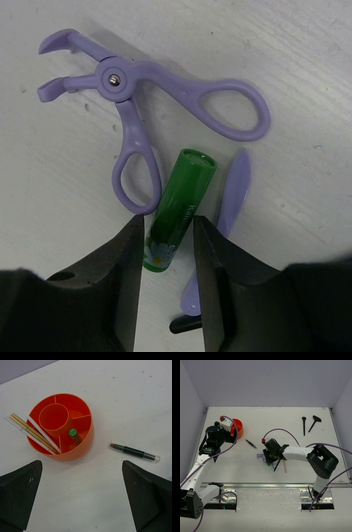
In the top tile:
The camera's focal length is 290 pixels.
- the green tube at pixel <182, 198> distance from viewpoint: 13.4 centimeters.
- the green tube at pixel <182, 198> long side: 6.6 centimeters.
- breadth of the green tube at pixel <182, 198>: 1.8 centimeters.
